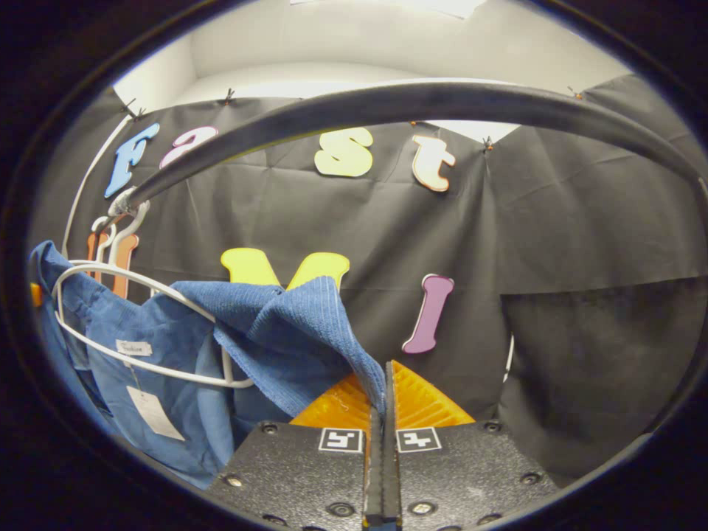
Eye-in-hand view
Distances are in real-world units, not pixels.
<question>What's the as-the-crow-flies distance from the point at <571, 289> to the point at <540, 323>? Round it.</question>
<answer>0.18 metres</answer>
<question>What's the as-the-crow-flies distance from the point at <341, 135> to the point at <363, 291>? Round it.</question>
<answer>0.63 metres</answer>
<question>What's the as-the-crow-flies distance from the point at <478, 335> to the point at <536, 155>? Round it.</question>
<answer>0.80 metres</answer>
<question>Estimate the distance between the camera and the point at <571, 289>. Round it.</question>
<answer>0.45 metres</answer>
<question>Does the point at <540, 323> lie beyond 1 metre of the camera? (yes/no)</question>
<answer>no</answer>
<question>I'm trying to tell which is farther from the camera, the point at <341, 135> or the point at <311, 260>.</question>
<answer>the point at <341, 135></answer>
<question>What depth would a depth sensor at the camera report for the point at <536, 155>? Round it.</question>
<answer>0.59 metres</answer>
